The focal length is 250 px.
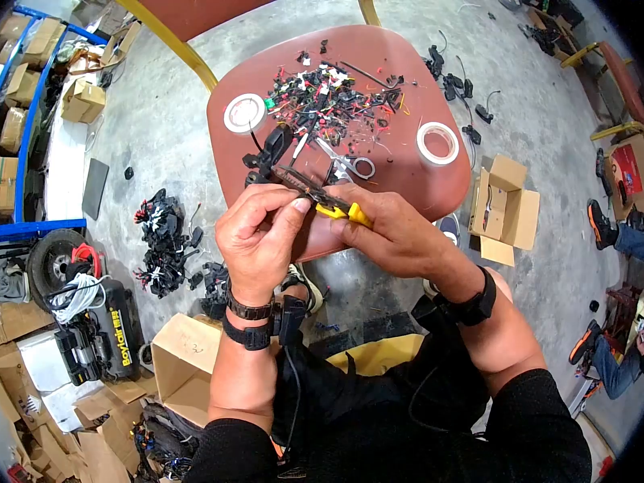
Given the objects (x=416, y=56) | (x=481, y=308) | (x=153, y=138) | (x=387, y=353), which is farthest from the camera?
(x=153, y=138)

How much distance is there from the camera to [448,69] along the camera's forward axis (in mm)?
675

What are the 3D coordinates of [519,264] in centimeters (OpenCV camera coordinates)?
(75.3, 8.2, 71.4)

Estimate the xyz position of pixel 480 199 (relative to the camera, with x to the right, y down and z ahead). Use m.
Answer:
(0.454, -0.120, 0.596)

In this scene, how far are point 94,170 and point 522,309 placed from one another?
2255 millimetres

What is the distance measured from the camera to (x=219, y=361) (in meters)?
0.282

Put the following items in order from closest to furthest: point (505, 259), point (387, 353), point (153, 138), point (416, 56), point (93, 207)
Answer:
point (416, 56) < point (387, 353) < point (505, 259) < point (153, 138) < point (93, 207)

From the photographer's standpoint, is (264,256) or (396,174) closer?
(264,256)

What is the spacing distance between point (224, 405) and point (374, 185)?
372 millimetres

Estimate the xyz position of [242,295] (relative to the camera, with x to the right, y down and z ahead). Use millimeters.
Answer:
(-83, 57, 244)

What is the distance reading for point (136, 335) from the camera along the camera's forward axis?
0.942m

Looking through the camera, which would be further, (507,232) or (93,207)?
(93,207)

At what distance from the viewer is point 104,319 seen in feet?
2.356

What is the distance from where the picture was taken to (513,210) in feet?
2.121

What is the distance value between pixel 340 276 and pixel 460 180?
558 mm

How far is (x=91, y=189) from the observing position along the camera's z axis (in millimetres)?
959

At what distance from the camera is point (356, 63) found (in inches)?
12.51

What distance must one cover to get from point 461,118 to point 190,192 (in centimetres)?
106.4

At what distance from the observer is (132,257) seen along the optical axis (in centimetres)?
94.9

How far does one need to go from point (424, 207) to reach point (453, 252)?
10.6 cm

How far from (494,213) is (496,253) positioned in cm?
19.6

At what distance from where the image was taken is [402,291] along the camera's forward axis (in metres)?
0.778

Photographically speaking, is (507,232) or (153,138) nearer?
(507,232)
